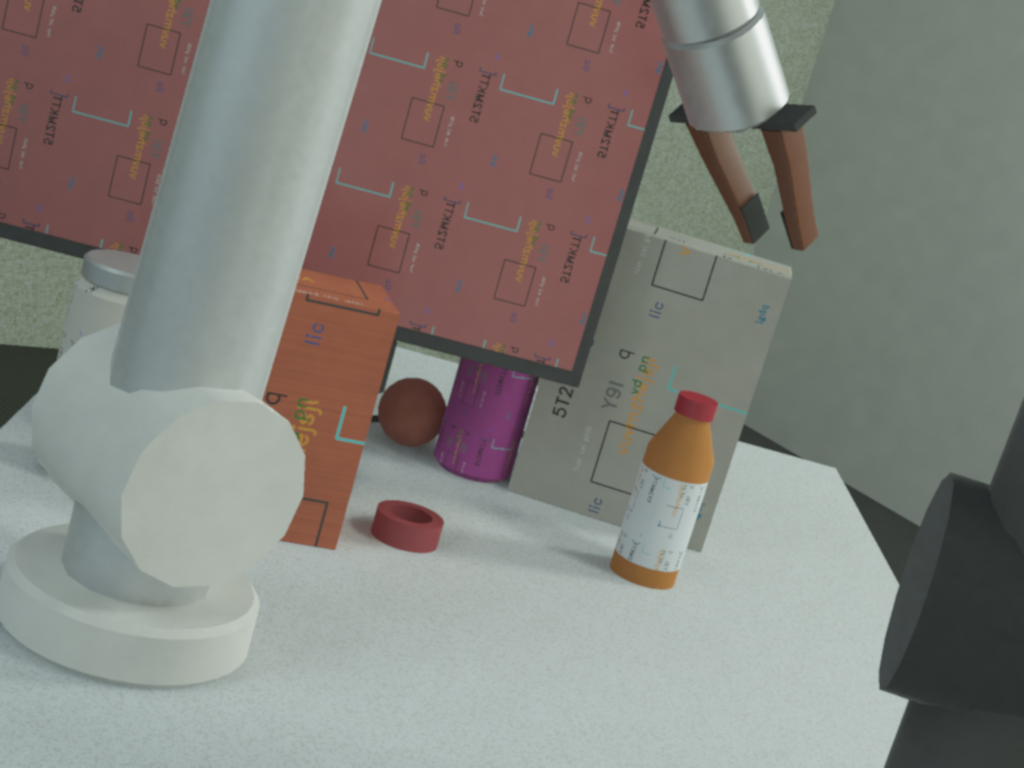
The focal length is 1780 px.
Q: Taking depth into account, what's the distance between the ball at (411, 411) and the bottle at (667, 495)?
(A) 1.8 feet
(B) 0.8 feet
A: B
Q: how far is it the surface at (557, 473) to the surface at (28, 559)
(A) 4.1 feet
(B) 2.7 feet
(C) 6.3 feet
(D) 1.8 feet
A: D
Q: Give the depth of the bottle at (667, 495) relative to the camera.
(A) 16.2 feet
(B) 4.2 feet
(C) 8.3 feet
(D) 31.8 feet
A: B
Q: depth of the jar at (484, 421)
(A) 20.5 feet
(B) 2.2 feet
(C) 9.7 feet
(D) 4.6 feet
A: D
Q: Would you say the ball at (411, 411) sits under 2 feet away from the camera?
(A) No
(B) Yes
A: A
Q: I want to know how far the surface at (158, 246) is from the camera.
(A) 13.0 feet
(B) 3.0 feet
(C) 6.2 feet
A: B
Q: Find the distance between the surface at (591, 504) and the camera.
(A) 9.6 feet
(B) 4.7 feet
A: B
Q: The surface at (28, 559) is how far from the camera?
(A) 5.2 feet
(B) 3.2 feet
A: B
